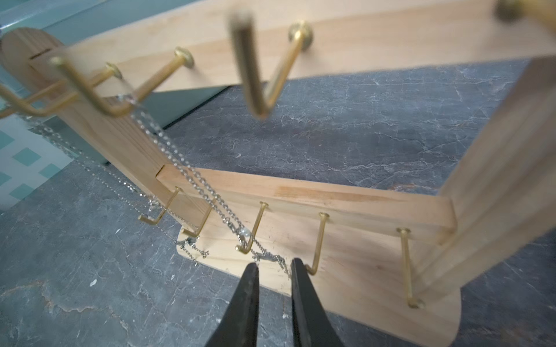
Q: Which way along the left-right axis of the frame is the hand from the gold peg seen at (404, 235)?
A: Left.
Q: answer left or right: which way must the light-wood jewelry display stand seen at (373, 284) move to be horizontally centred in the image?
A: Left.
Q: Does moving the gripper forward 2 centimetres result in the fingertips stopping short of the light-wood jewelry display stand seen at (373, 284)? Write 1 for yes and 0 for no.
A: 1
Q: Would getting the gold peg seen at (404, 235) to the light-wood jewelry display stand seen at (373, 284) involve moving it closer to the camera or farther from the camera?
A: Farther.
